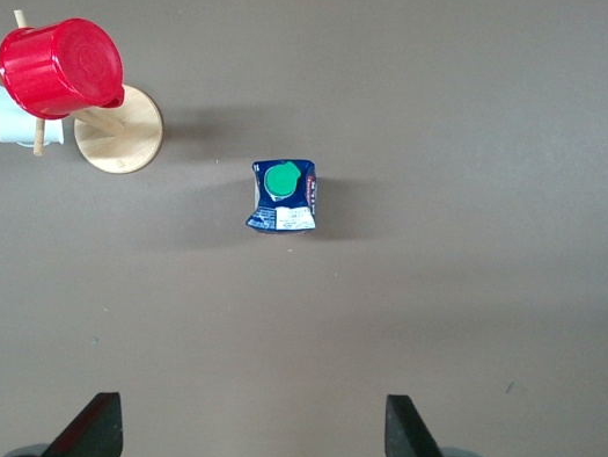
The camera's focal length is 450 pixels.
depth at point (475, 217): 26.0 inches.
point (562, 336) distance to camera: 26.4 inches.
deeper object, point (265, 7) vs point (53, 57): Point (265, 7).
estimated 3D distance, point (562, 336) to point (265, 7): 25.3 inches.
